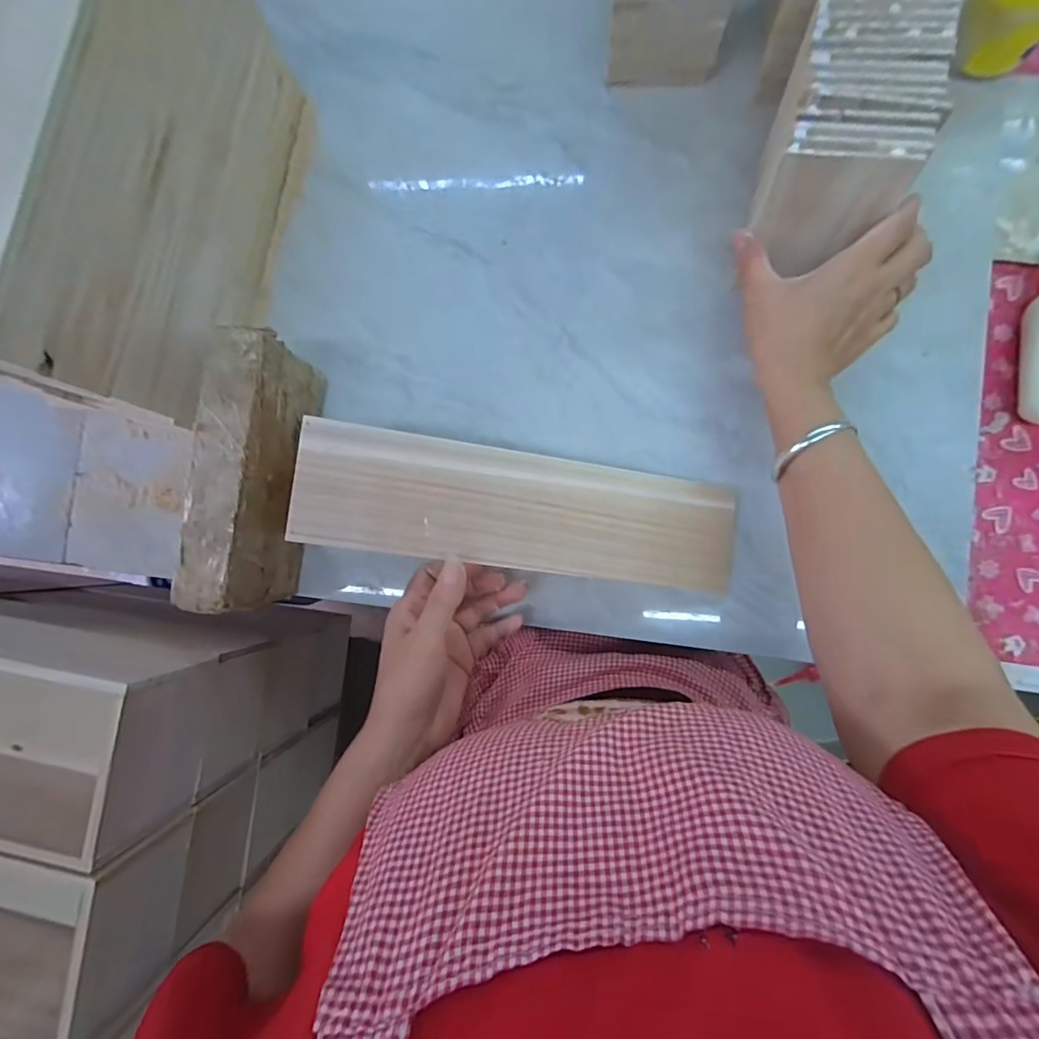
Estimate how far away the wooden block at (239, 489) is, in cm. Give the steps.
Edges: (270, 329), (230, 612)
Actual size ~ 23.6 cm
Size in pixels = sqrt((270 - 230)**2 + (612 - 329)**2) = 286 px
Focal length ~ 500 px
Depth = focal length * actual size / size in pixels = 500 * 23.6 / 286 = 41.3 cm
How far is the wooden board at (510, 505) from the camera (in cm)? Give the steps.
Edges: (294, 479), (734, 534)
Actual size ~ 33.8 cm
Size in pixels = sqrt((734 - 294)**2 + (534 - 479)**2) = 443 px
Depth = focal length * actual size / size in pixels = 500 * 33.8 / 443 = 38.1 cm
